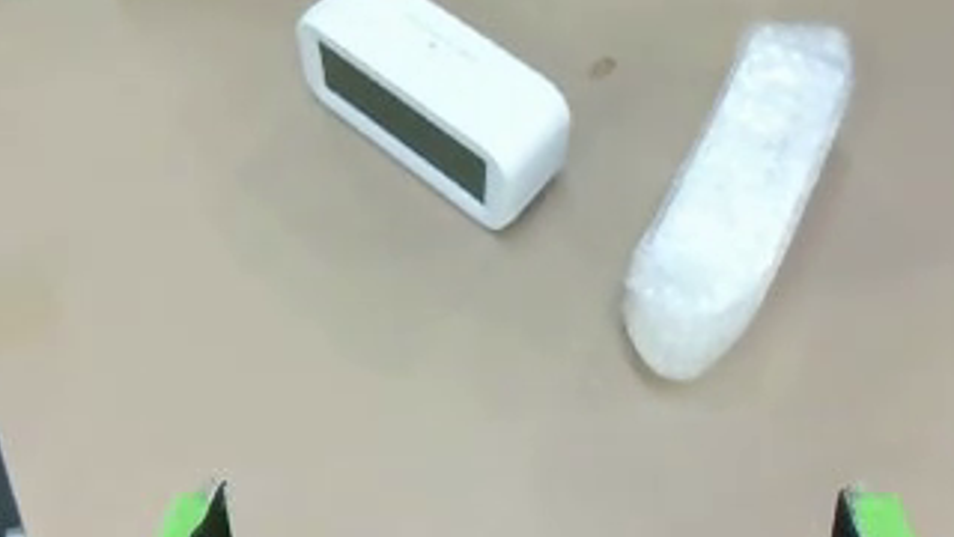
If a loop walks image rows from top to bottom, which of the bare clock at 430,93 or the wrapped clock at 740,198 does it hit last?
The wrapped clock.
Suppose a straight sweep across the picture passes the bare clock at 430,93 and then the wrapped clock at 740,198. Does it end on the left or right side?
Right.
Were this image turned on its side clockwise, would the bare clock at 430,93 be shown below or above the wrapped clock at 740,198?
Above.
